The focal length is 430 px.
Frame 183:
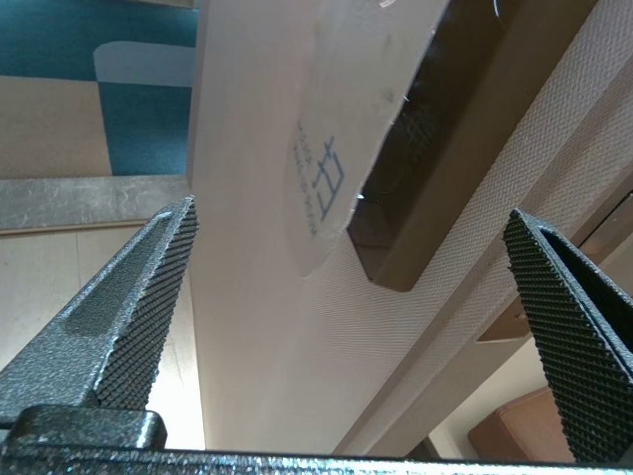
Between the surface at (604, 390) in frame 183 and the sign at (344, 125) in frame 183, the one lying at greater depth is the sign at (344, 125) in frame 183.
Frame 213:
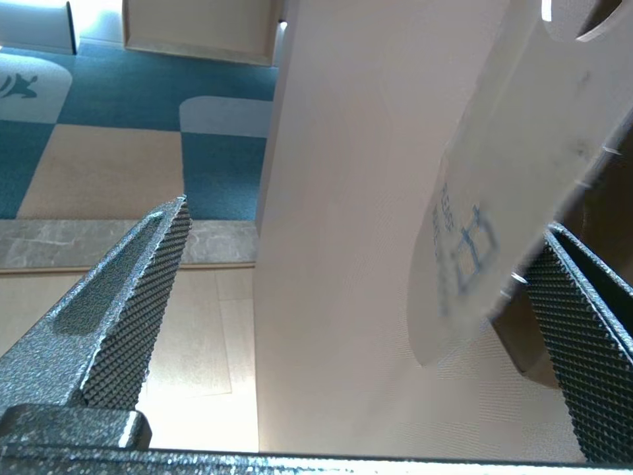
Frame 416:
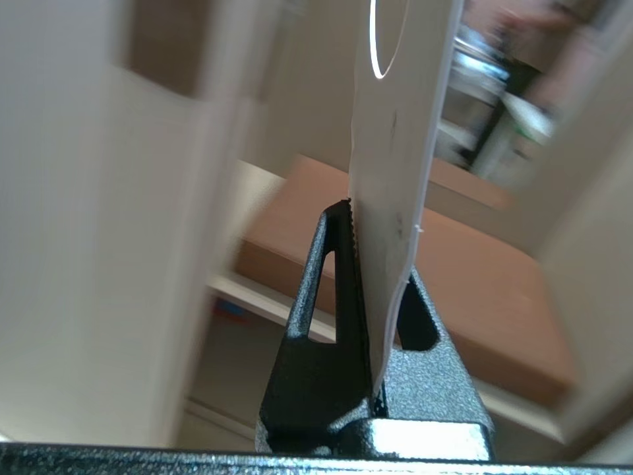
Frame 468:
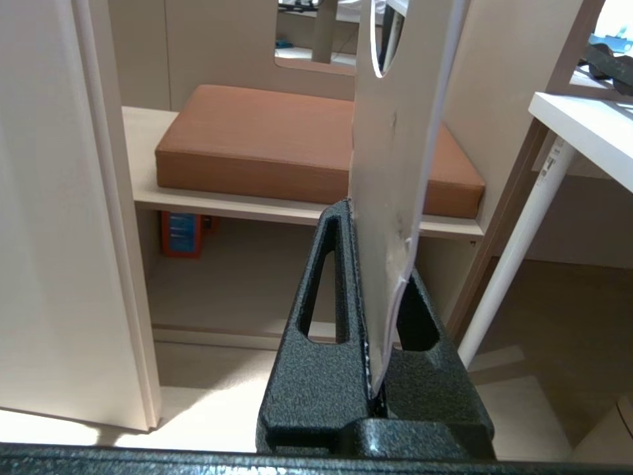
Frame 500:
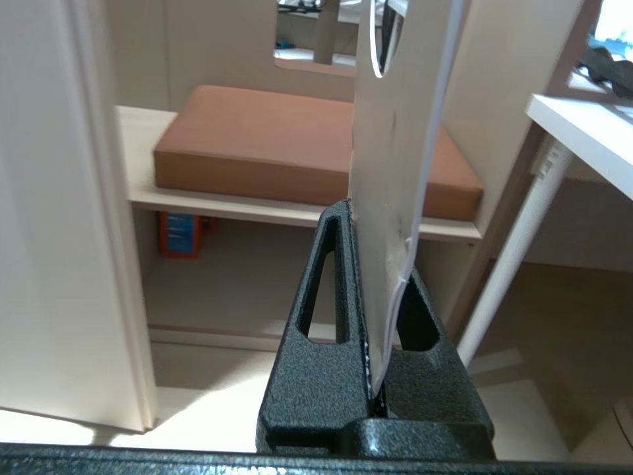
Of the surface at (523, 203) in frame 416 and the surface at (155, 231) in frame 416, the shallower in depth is the surface at (155, 231) in frame 416.
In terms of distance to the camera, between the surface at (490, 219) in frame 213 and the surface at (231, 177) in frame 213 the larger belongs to the surface at (231, 177) in frame 213.
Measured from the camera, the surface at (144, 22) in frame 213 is 107.6 in away.
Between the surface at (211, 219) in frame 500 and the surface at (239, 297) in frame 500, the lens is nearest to the surface at (239, 297) in frame 500.
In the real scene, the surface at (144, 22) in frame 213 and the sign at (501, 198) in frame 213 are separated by 125.1 in, point to point.
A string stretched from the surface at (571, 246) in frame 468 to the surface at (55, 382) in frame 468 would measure 64.3 in.
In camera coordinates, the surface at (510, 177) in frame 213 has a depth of 4.6 in.
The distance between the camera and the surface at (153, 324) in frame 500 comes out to 41.4 in.
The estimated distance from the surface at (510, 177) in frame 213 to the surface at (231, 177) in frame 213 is 69.0 in.
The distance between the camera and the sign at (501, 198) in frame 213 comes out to 4.7 in.
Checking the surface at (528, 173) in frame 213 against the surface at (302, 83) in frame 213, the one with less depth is the surface at (528, 173) in frame 213.
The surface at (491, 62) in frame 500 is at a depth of 36.2 in.
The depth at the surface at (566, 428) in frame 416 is 30.3 in.
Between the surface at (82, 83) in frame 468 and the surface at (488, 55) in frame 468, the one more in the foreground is the surface at (82, 83) in frame 468.
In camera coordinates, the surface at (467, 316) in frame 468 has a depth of 40.7 in.
